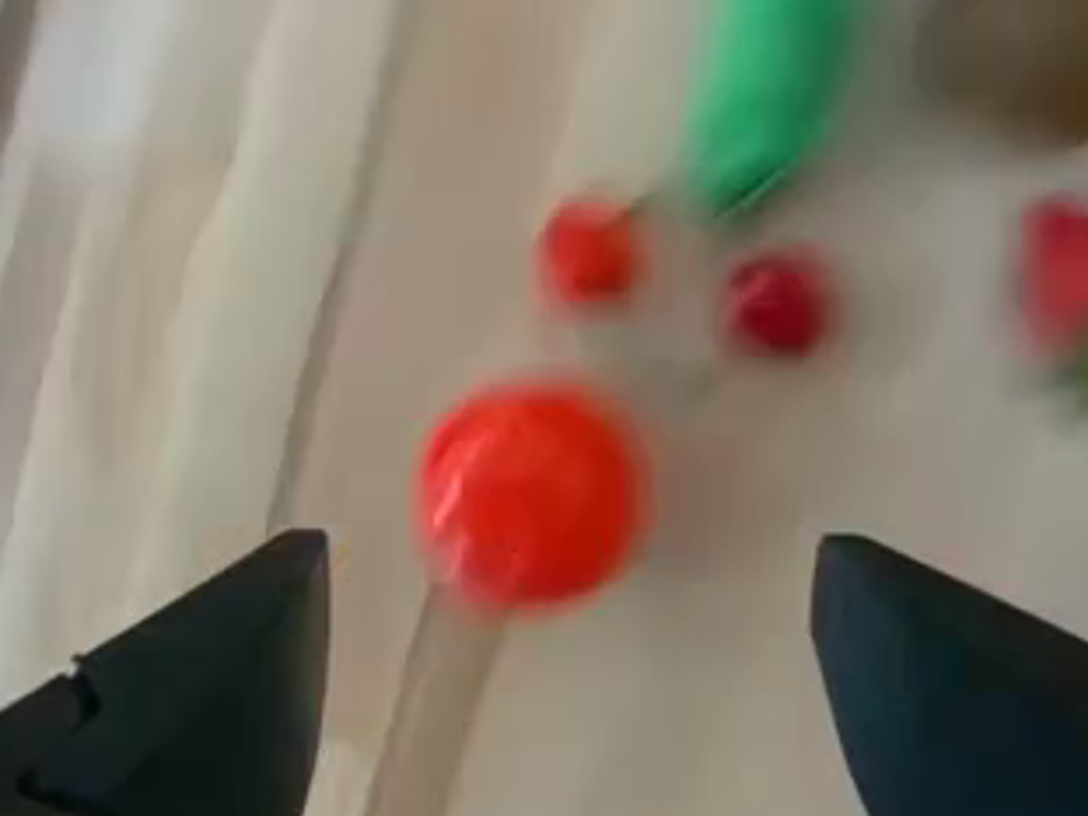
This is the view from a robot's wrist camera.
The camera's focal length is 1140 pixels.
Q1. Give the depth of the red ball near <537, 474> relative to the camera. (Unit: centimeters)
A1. 25.0 centimeters

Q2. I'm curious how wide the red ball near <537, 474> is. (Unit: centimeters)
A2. 5.1 centimeters

